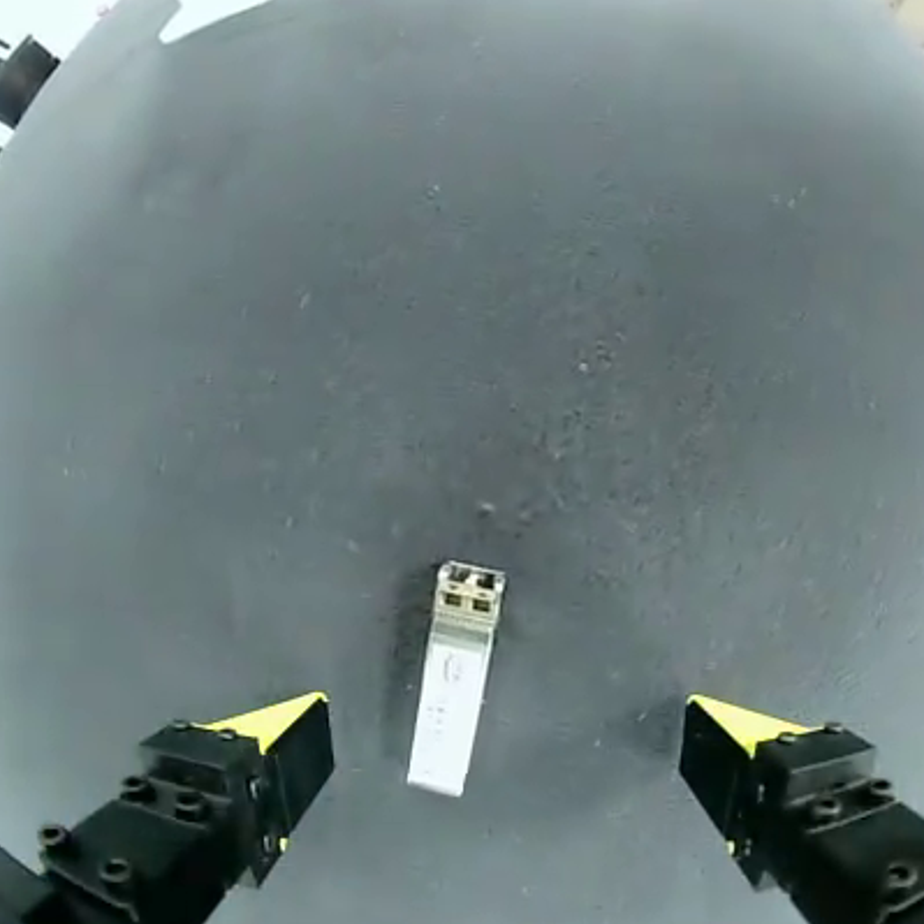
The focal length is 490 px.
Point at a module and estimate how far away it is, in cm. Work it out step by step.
Position in the image: (452, 675)
Edge pixels: (423, 673), (484, 684)
Apparent size = √((484 − 423)² + (684 − 673)²) = 62 px
Physical size ≈ 1.3 cm
Depth = focal length × physical size ÷ apparent size = 490 × 1.3 ÷ 62 = 10.3 cm
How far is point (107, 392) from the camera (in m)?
0.112
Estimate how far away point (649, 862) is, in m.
0.103
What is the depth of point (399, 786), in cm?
10.6
